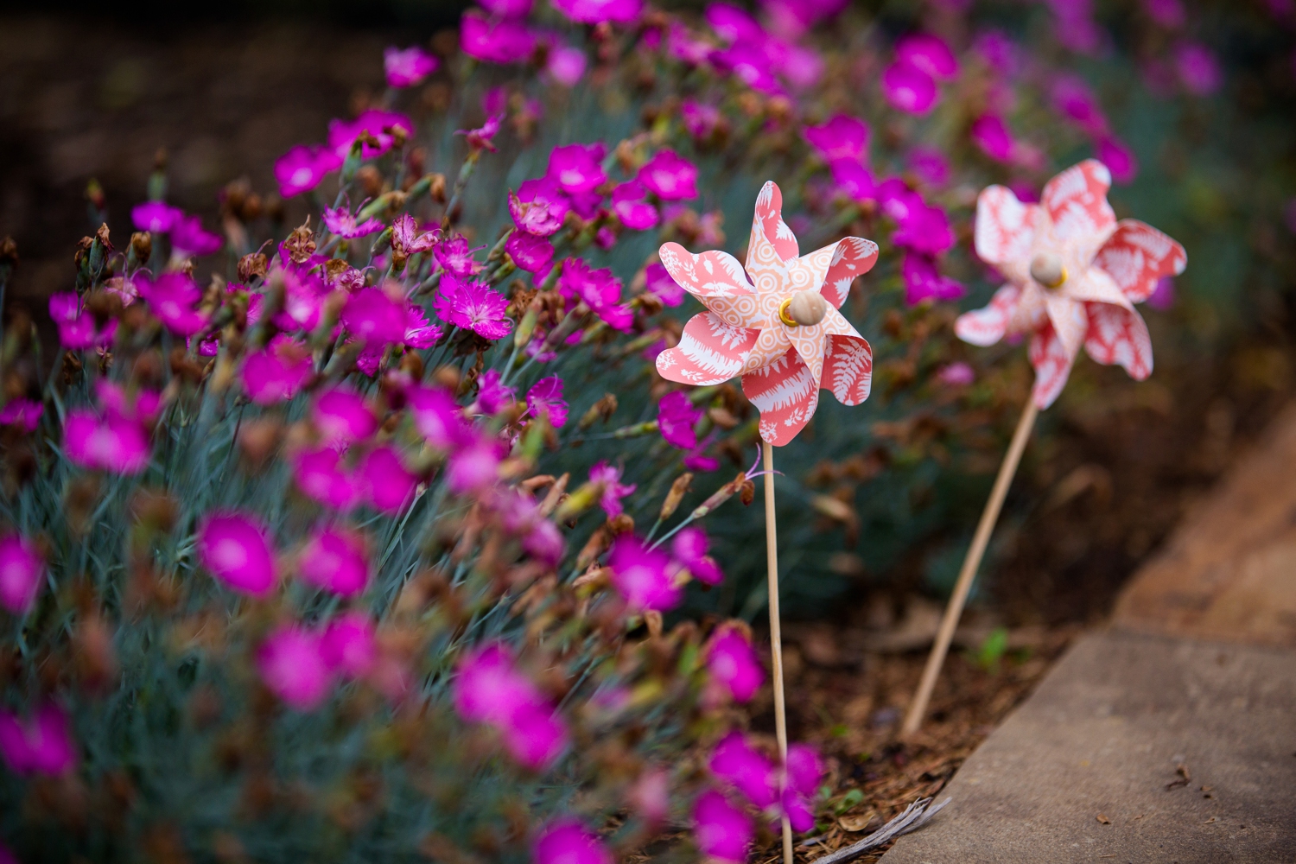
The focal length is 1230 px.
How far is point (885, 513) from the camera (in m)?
0.756
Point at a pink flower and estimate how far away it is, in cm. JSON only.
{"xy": [295, 667], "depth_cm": 36.0}
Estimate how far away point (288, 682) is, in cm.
35.9
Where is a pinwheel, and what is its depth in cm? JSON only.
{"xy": [1055, 315], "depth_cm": 57.2}
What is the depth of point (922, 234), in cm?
61.1
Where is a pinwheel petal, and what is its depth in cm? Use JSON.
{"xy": [782, 397], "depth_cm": 50.4}
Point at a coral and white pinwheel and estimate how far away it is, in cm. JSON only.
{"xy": [774, 321], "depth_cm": 49.5}
